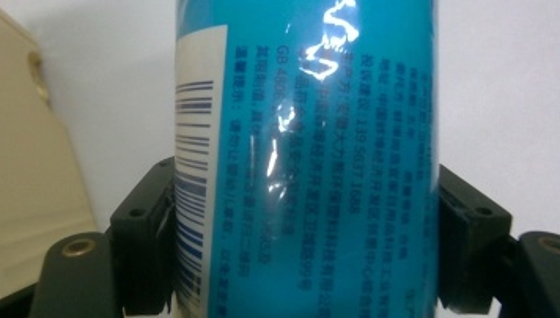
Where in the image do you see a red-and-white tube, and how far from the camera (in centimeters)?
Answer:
Red-and-white tube not visible.
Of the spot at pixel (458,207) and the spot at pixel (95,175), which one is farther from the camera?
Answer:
spot at pixel (95,175)
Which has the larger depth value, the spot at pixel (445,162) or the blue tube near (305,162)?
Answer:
spot at pixel (445,162)
